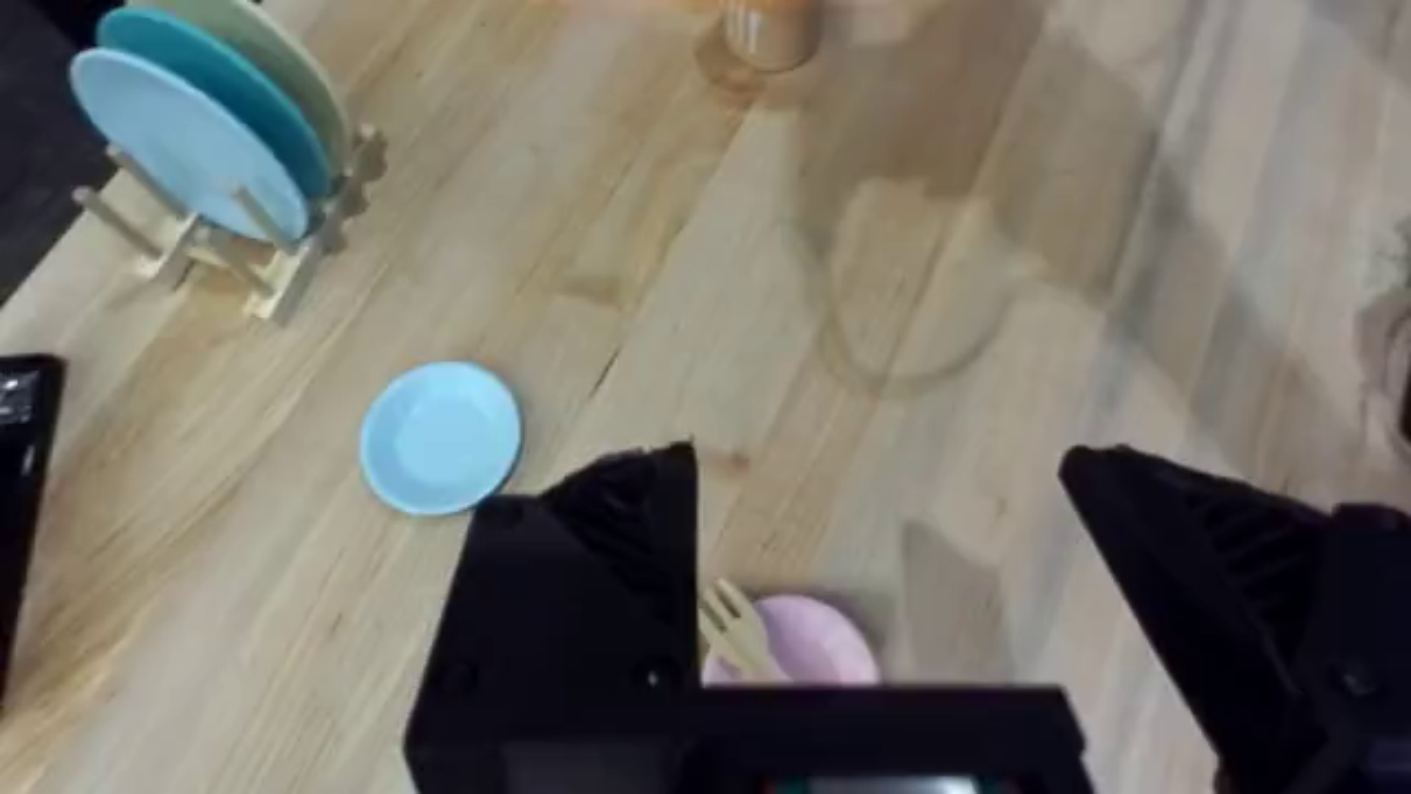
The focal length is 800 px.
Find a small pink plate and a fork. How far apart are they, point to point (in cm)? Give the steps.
Small pink plate: at (821, 649), depth: about 36.8 cm
Fork: at (733, 625), depth: about 36.2 cm
Difference in the image plane: about 4.3 cm
Depth difference = 36.8 - 36.2 = 0.6 cm
Distance = sqrt(difference in the image plane^2 + depth difference^2) = sqrt(4.3^2 + 0.6^2) = 4.3 cm
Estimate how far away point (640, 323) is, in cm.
43.2
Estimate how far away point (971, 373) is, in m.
0.420
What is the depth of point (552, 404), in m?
0.417
